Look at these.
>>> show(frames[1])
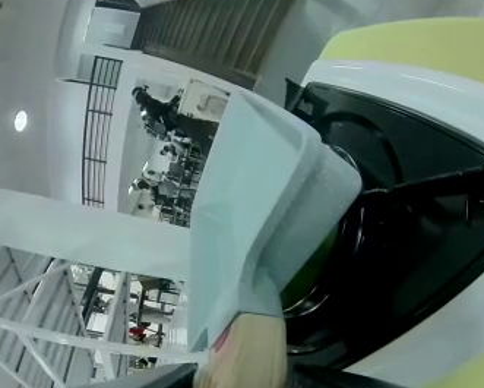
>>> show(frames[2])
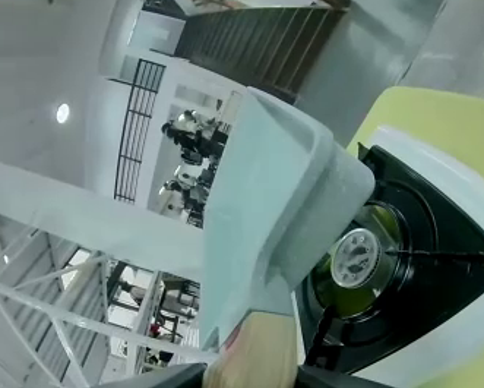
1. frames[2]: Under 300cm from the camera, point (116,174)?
No.
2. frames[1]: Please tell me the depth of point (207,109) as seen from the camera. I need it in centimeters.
340
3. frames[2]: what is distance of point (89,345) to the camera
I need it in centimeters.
134
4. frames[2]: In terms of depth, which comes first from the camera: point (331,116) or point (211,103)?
point (331,116)
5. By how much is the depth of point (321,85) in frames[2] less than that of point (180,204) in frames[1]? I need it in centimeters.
312
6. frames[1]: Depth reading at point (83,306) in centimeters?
550
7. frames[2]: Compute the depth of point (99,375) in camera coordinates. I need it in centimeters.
160
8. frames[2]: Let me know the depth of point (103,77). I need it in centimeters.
647
